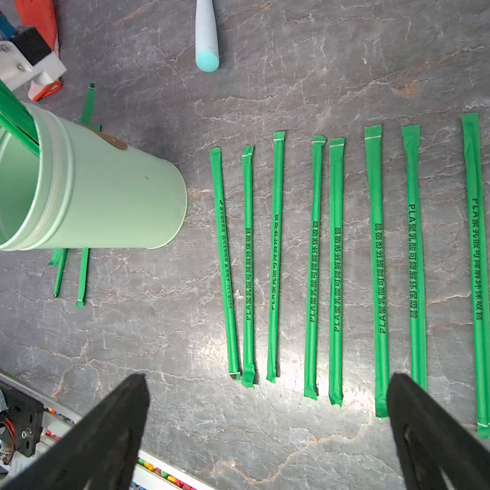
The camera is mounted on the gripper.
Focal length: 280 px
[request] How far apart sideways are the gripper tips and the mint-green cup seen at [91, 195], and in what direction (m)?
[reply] 0.139 metres to the left
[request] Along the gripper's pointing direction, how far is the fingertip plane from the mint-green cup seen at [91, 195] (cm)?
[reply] approx. 14.9 centimetres
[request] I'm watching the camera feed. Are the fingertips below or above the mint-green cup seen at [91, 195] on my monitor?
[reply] below
